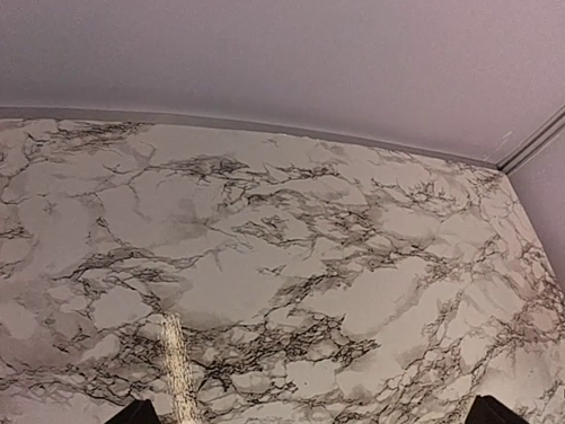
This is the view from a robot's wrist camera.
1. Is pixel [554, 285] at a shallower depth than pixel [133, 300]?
No.
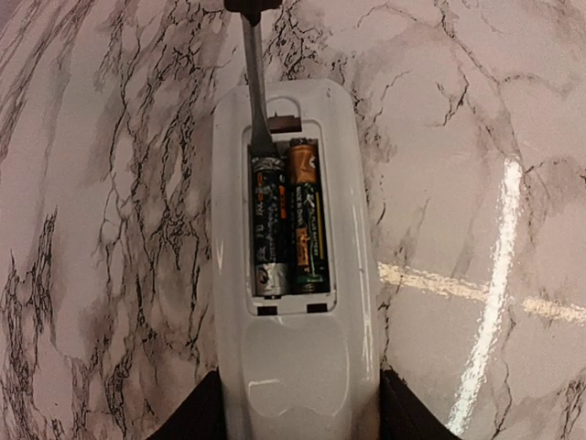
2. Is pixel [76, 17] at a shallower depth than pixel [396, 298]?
No.
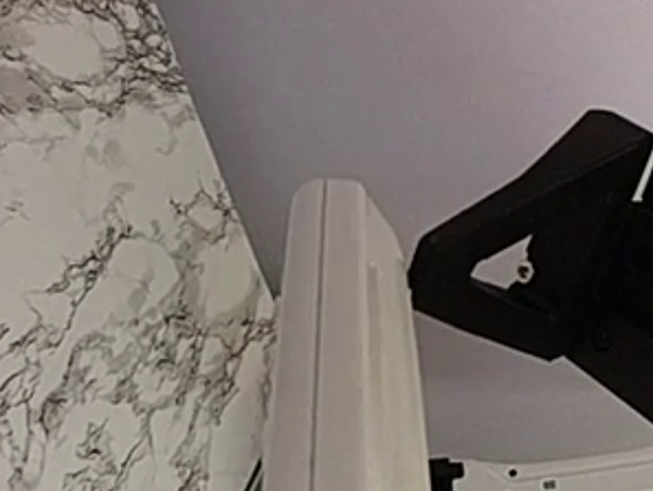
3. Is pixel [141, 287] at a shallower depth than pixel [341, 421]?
No.
